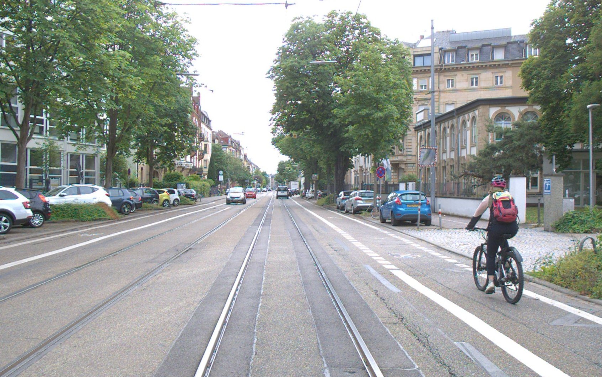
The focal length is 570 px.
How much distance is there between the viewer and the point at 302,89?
4449cm

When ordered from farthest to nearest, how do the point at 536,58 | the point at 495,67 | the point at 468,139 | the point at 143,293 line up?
the point at 495,67
the point at 468,139
the point at 536,58
the point at 143,293

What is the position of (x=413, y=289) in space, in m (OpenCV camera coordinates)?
(1.77, 1.51, 8.97)

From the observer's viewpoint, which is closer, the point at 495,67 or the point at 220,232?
the point at 220,232

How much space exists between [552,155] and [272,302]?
32.1 m

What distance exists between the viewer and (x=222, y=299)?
7.88m

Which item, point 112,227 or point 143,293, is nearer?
point 143,293

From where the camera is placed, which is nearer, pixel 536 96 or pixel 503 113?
pixel 536 96

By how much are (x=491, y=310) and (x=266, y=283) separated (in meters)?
3.47

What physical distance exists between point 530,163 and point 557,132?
15.4 ft

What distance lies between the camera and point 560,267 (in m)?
10.4

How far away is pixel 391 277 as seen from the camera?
1029 centimetres

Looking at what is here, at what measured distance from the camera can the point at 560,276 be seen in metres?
10.4

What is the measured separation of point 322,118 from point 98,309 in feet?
144

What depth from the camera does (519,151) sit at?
36278mm

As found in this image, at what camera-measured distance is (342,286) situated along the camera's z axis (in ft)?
29.3

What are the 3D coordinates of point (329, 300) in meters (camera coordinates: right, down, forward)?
(0.39, 1.45, 7.79)

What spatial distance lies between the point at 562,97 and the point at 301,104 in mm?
25508

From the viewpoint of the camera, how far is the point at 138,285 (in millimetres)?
8886

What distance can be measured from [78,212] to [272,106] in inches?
1208

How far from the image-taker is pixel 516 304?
793 centimetres

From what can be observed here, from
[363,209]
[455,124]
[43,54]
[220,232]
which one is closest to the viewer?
[220,232]

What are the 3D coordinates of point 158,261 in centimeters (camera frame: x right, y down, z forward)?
(-292, 143, 1179)
